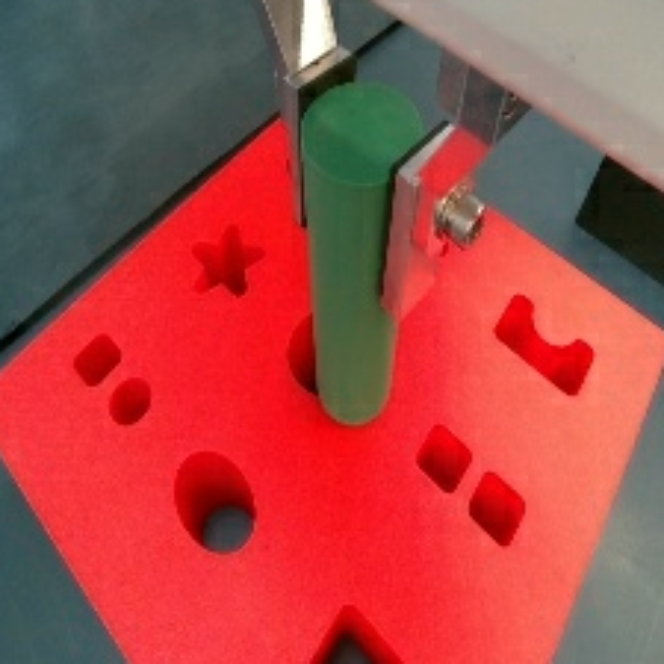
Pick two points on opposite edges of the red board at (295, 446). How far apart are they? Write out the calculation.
Real size ≈ 24.5 cm
Opposite edges: (34, 344), (586, 561)
Size in the image = sqrt((586 - 34)^2 + (561 - 344)^2) = 593 px
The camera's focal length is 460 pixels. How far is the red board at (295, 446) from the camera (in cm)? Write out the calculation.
Depth = focal length * real size / size in the image = 460 * 24.5 / 593 = 19.0 cm
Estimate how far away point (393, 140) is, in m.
0.123
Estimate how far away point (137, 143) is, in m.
0.303
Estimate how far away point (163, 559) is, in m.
0.172
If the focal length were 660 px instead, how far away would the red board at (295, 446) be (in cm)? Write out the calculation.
Depth = focal length * real size / size in the image = 660 * 24.5 / 593 = 27.3 cm
